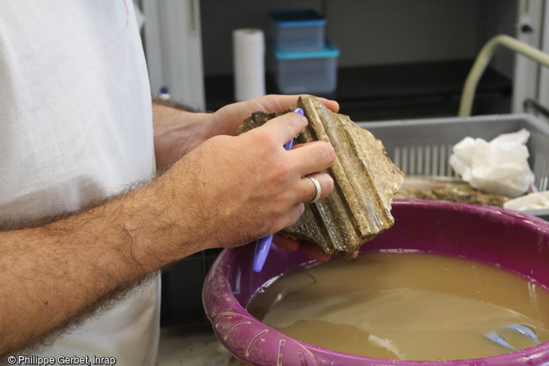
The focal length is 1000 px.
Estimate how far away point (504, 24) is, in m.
3.270
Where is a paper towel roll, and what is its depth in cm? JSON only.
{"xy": [248, 63], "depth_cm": 280.3}
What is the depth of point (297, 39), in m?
3.015
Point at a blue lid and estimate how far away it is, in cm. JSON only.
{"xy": [312, 54], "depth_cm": 296.3}
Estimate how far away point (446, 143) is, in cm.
221.6
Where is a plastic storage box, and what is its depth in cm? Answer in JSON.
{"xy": [306, 70], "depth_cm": 302.6}
